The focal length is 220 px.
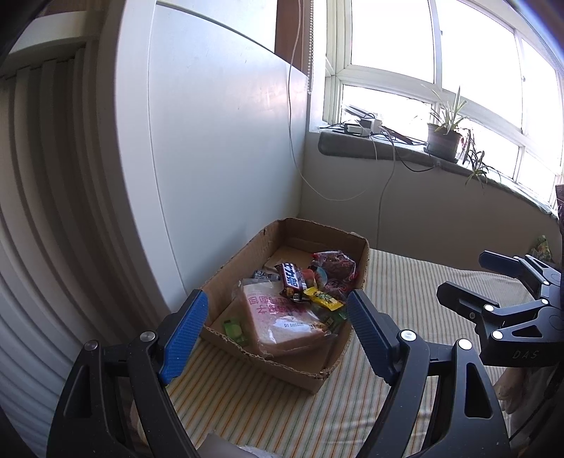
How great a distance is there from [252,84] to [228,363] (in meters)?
0.410

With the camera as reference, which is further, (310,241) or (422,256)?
(422,256)

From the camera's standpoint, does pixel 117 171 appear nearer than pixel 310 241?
Yes

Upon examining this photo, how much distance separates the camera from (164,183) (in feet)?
0.634

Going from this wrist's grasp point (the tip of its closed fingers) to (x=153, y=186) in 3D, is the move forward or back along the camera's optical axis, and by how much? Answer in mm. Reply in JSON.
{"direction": "forward", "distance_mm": 46}

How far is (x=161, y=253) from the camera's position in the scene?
20.3 cm

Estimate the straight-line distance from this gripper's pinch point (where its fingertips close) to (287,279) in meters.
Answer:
0.145

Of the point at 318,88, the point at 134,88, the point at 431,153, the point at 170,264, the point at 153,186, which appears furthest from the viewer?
the point at 318,88

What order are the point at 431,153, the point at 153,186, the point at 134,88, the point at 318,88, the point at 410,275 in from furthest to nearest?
1. the point at 318,88
2. the point at 431,153
3. the point at 410,275
4. the point at 153,186
5. the point at 134,88

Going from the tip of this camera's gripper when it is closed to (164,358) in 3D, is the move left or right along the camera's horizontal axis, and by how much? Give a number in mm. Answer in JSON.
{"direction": "left", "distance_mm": 42}

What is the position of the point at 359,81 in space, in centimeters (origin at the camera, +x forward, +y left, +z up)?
(107.2, -52.7, 98.0)

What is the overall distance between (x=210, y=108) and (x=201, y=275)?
0.751 feet

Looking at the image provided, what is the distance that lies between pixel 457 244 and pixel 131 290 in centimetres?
99.9

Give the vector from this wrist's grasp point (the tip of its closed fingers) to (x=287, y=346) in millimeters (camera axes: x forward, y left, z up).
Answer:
(78, -10, -84)

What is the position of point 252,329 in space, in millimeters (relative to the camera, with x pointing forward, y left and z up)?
(221, 27, -105)

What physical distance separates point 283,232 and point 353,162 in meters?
0.428

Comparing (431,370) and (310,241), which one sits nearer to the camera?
(431,370)

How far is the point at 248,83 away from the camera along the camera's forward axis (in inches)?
11.33

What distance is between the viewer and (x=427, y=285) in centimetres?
33.2

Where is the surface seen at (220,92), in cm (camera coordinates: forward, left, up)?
(23.3, 7.5, 18.6)

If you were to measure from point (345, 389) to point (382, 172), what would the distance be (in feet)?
2.162

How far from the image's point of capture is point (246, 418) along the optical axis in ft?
0.532

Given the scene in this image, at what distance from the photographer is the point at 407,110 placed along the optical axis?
1077mm

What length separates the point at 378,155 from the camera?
63.2cm

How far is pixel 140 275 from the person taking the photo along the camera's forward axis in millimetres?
204

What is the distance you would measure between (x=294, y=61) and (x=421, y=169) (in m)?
0.554

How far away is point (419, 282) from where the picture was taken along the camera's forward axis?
0.341 meters
